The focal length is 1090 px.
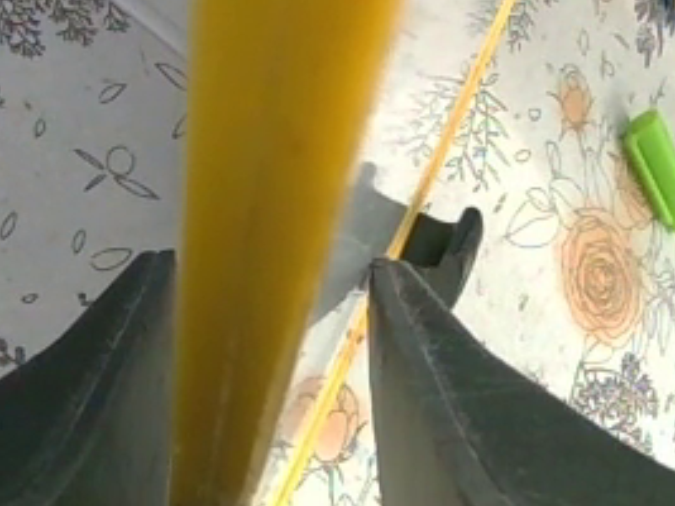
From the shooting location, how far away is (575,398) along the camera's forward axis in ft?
1.044

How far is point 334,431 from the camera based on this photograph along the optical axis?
0.844 ft

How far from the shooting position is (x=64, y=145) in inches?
8.66

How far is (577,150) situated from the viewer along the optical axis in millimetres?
336

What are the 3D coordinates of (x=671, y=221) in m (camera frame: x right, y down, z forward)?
(0.108, -0.011, 0.358)

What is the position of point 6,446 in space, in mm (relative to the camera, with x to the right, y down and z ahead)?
(-25, 14, 82)

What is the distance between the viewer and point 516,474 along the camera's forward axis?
0.255 ft

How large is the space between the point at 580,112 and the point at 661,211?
0.148 ft

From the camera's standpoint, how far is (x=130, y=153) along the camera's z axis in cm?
23.0

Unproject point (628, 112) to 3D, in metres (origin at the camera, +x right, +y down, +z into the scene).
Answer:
(0.095, -0.046, 0.357)

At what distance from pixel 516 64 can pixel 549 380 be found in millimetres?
92

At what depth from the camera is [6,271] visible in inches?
8.19

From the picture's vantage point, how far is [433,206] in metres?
0.288

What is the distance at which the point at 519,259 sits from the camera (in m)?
0.311

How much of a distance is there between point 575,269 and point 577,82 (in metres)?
0.060
